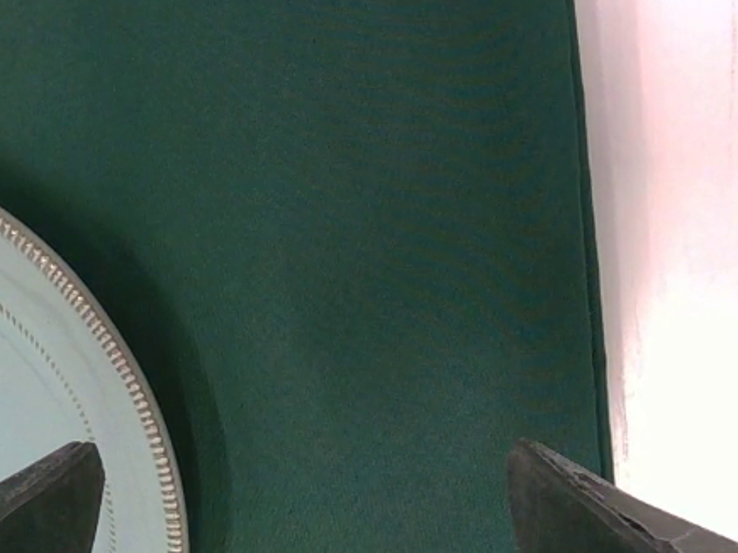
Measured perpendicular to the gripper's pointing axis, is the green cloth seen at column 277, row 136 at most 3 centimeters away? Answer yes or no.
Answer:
Yes.
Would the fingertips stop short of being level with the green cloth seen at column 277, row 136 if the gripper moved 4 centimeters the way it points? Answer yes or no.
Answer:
Yes.
